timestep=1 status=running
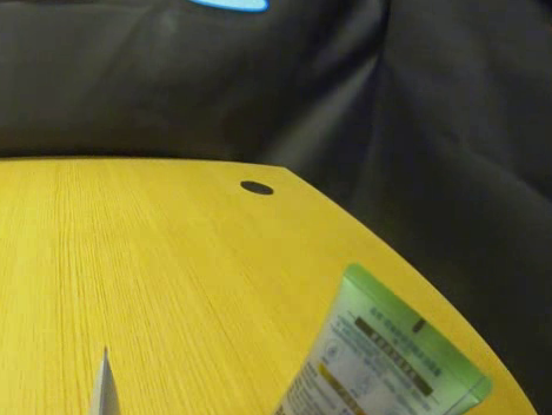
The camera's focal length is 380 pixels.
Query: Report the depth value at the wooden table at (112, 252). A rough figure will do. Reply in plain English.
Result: The distance between the lens and the wooden table at (112, 252) is 32 cm.
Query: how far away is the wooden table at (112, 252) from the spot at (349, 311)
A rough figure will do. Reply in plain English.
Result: The Euclidean distance from the spot at (349, 311) to the wooden table at (112, 252) measures 28 cm.
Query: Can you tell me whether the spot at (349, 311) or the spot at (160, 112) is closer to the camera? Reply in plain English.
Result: Of the spot at (160, 112) and the spot at (349, 311), the one nearer the lens is the spot at (349, 311).
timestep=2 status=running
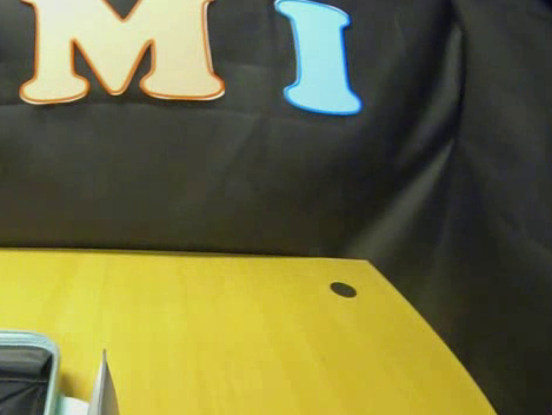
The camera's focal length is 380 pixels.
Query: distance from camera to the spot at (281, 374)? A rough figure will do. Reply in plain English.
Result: Seen from the camera, the spot at (281, 374) lies at a depth of 44 cm.
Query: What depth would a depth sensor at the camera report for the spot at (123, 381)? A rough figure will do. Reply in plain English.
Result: Seen from the camera, the spot at (123, 381) lies at a depth of 36 cm.
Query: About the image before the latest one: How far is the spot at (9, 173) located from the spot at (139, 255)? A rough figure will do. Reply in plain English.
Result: The actual distance between the spot at (9, 173) and the spot at (139, 255) is close to 30 cm.
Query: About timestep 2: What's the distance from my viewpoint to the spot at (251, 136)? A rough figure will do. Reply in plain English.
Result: In camera coordinates, the spot at (251, 136) has a depth of 71 cm.
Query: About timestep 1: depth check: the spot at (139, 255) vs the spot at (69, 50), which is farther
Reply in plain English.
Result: Ranking the spot at (139, 255) and the spot at (69, 50) by depth, the farther comes out as the spot at (69, 50).
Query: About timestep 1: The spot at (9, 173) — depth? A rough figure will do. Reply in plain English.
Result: The spot at (9, 173) sits 45 cm from the camera.
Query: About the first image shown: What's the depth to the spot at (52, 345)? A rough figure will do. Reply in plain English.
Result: The spot at (52, 345) appears at a camera distance of 19 cm.
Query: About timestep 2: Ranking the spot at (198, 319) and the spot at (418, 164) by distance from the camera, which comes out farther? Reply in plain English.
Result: Between the spot at (198, 319) and the spot at (418, 164), the one lying at greater depth is the spot at (418, 164).
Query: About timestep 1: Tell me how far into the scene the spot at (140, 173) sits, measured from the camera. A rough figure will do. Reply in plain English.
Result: Relative to the camera, the spot at (140, 173) sits at a depth of 55 cm.
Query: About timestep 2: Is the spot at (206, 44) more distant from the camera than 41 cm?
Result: yes
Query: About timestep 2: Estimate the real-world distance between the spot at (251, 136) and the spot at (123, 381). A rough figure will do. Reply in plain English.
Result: In the real scene, the spot at (251, 136) and the spot at (123, 381) are separated by 53 cm, point to point.
